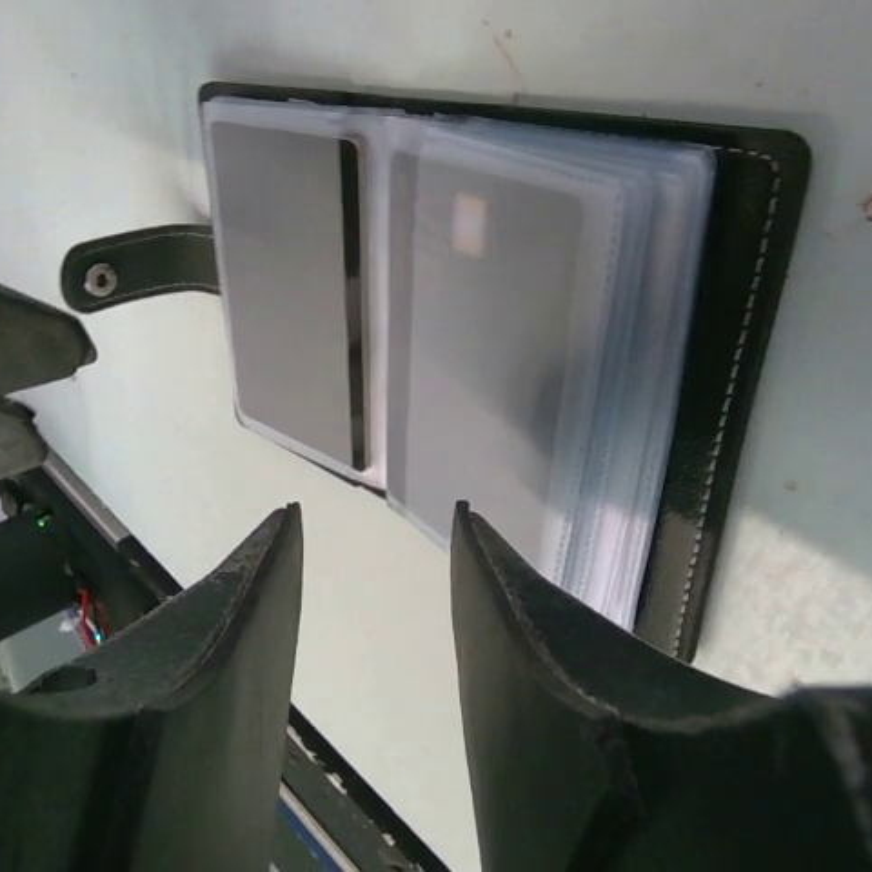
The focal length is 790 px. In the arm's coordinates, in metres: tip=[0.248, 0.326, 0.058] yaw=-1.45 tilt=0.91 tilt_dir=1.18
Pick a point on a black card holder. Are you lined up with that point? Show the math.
Black card holder: pixel (763, 155)
Where the gripper would land if lowered vertically: (487, 468)
Gap right in the picture ≈ 0.040 m
Gap up in the picture ≈ 0.068 m
Picture right, in the arm's axes = (cos(yaw), sin(yaw)) = (cos(-1.45), sin(-1.45)) = (0.121, -0.993)
Picture up, in the arm's axes = (-sin(yaw), cos(yaw)) = (0.993, 0.121)
Move = gap right × picture right + gap up × picture up = 0.040 × (0.121, -0.993) + 0.068 × (0.993, 0.121) = (0.072, -0.031) m
New position = tip + move = (0.248, 0.326) + (0.072, -0.031) = (0.320, 0.295) m
Distance to move = √(0.072² + (-0.031)²) = 0.078 m
Lined up (within 0.02 m)? 0.078 ≥ 0.02, so no
